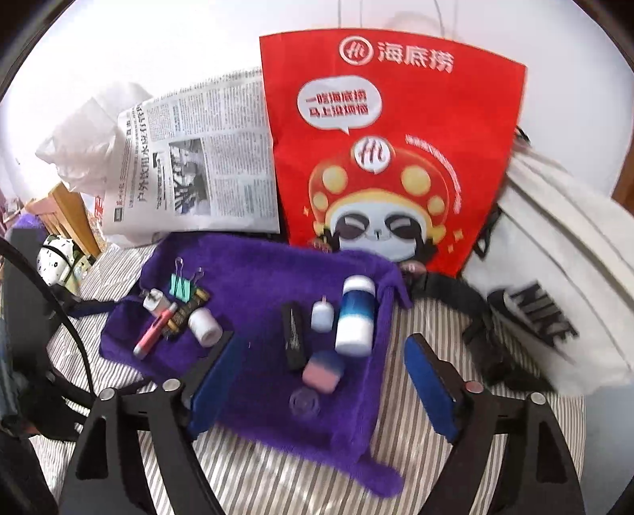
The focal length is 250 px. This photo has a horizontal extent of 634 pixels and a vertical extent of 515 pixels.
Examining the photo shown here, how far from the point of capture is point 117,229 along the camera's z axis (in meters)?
0.256

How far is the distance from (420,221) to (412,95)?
12.7 cm

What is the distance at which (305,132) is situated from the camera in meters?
0.213

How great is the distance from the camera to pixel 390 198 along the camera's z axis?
230mm

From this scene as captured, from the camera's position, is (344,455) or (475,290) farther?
(475,290)

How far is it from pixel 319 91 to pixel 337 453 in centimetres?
29.6

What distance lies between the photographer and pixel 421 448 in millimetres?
161

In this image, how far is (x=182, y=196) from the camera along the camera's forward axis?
0.293m

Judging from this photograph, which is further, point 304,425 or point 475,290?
point 475,290

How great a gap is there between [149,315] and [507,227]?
447 mm

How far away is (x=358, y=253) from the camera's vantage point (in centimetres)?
27.7

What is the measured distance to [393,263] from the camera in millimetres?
259

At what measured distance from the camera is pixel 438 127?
6.68 inches

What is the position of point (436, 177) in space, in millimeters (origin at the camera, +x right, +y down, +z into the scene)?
(109, -75, 199)

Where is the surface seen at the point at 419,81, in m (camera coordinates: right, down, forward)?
(0.081, -0.143, 0.149)

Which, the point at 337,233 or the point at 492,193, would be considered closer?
the point at 492,193

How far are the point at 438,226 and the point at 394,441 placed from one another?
21.8 centimetres

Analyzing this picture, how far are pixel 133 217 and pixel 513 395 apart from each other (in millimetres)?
524

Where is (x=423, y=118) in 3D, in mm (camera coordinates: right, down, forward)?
(88, -119, 169)

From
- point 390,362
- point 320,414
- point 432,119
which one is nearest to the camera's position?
point 432,119

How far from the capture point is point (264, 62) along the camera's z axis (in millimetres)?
165

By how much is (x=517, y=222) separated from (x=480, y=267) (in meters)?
0.075

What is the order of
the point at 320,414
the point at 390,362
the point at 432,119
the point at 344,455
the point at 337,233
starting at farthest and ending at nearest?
1. the point at 337,233
2. the point at 390,362
3. the point at 320,414
4. the point at 432,119
5. the point at 344,455
